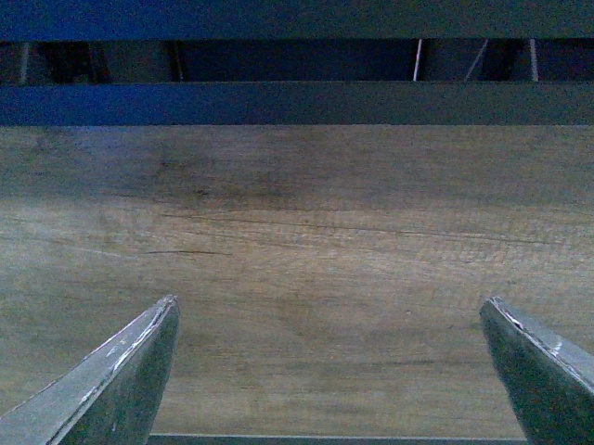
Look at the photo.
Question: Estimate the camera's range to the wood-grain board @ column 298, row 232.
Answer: 28.8 cm

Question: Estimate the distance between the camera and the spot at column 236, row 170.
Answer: 26.7 cm

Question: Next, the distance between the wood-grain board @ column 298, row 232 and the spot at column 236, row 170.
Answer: 6.7 cm

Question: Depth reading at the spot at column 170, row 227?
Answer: 29.1 cm

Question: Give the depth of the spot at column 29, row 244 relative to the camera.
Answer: 30.3 cm

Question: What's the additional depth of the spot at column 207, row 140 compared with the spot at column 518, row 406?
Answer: 17.1 cm

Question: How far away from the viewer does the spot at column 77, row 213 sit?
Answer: 28.7 cm

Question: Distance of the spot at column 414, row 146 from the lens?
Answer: 25.3 cm

